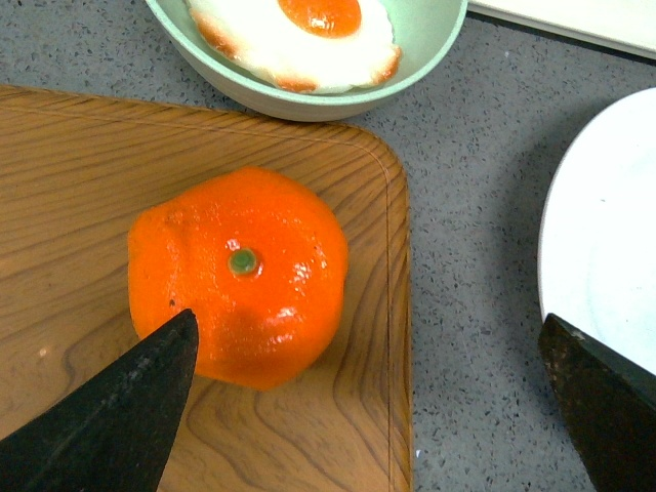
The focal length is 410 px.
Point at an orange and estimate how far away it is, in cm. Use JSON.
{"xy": [247, 250], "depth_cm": 11.6}
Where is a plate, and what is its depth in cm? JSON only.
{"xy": [611, 173], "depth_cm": 20.6}
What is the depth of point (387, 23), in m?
0.20
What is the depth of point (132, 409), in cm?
7.3
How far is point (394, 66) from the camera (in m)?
0.19
